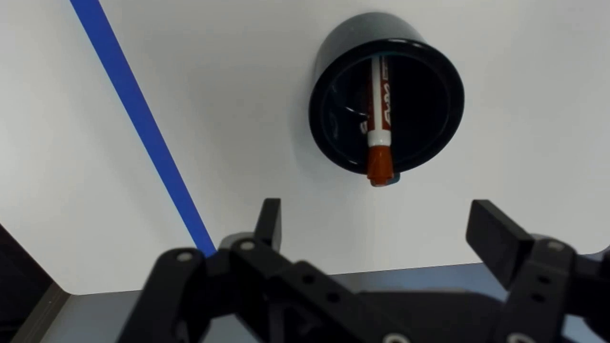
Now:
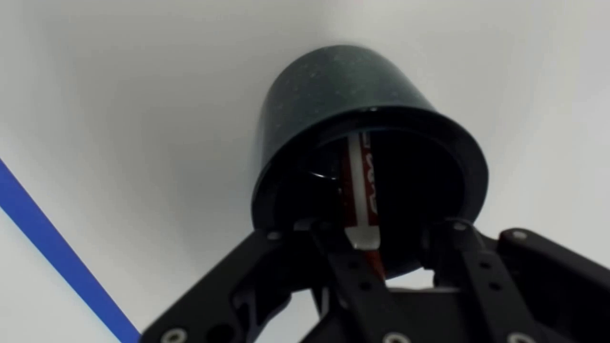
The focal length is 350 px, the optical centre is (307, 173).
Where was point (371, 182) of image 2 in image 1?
[386, 102]
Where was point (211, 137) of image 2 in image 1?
[278, 82]
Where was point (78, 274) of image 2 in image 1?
[177, 187]
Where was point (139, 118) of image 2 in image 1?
[232, 66]
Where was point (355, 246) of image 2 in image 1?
[373, 143]
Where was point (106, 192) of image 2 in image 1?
[204, 122]
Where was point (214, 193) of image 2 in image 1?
[277, 126]
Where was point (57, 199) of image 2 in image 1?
[172, 126]
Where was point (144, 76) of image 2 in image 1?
[238, 36]
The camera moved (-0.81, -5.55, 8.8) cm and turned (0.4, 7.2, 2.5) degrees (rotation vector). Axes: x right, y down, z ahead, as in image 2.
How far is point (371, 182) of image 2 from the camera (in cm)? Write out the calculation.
In image 1: (386, 102)
Lens distortion: small
With the camera's turn undone = (386, 102) rotated by (-0.4, -7.2, -2.5) degrees = (338, 104)
Shift in y = 104 - 182 = -78 px
Pixels from centre = 104 - 173 = -69 px
Depth = (focal length · move down - pixels from centre · move ahead) / shift = (350 · (-5.55) - (-69) · 8.8) / (-78) = (-1942.5 - (-607.2)) / (-78) = -1335.3 / (-78) = 17.1 cm
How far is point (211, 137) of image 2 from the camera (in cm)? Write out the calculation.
In image 1: (278, 82)
Lens distortion: small
With the camera's turn undone = (278, 82) rotated by (-0.4, -7.2, -2.5) degrees = (229, 85)
Shift in y = 85 - 137 = -52 px
Pixels from centre = 85 - 173 = -88 px
Depth = (focal length · move down - pixels from centre · move ahead) / shift = (350 · (-5.55) - (-88) · 8.8) / (-52) = (-1942.5 - (-774.4)) / (-52) = -1168.1 / (-52) = 22.5 cm
